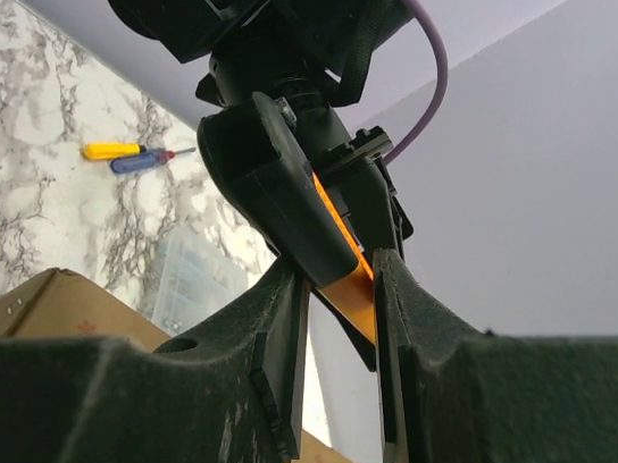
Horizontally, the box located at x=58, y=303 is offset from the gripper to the left.
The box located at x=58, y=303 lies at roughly 0.282 metres from the camera.
